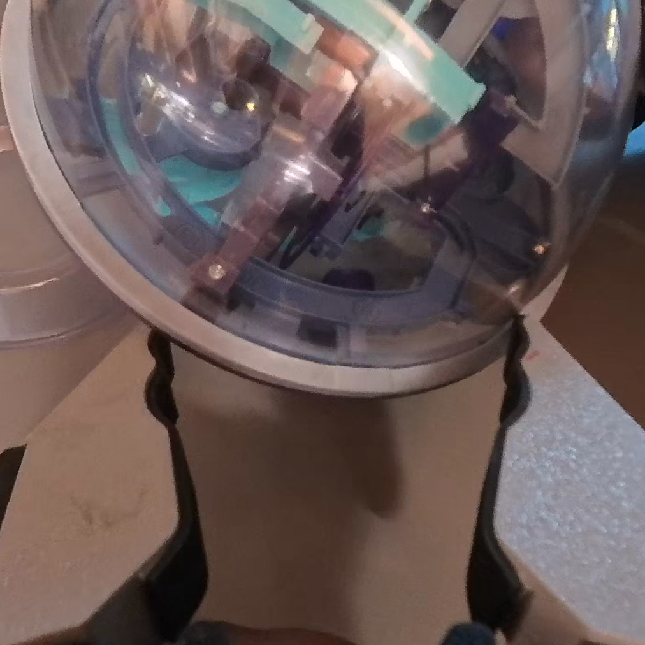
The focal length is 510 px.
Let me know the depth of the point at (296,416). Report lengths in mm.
about 193 mm
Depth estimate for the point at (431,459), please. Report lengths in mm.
about 192 mm
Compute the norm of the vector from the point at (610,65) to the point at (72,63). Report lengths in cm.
about 10.4 cm
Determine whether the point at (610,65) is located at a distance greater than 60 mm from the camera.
yes
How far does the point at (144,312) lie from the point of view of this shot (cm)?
about 10.5 cm
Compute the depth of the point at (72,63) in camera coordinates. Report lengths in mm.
about 99 mm
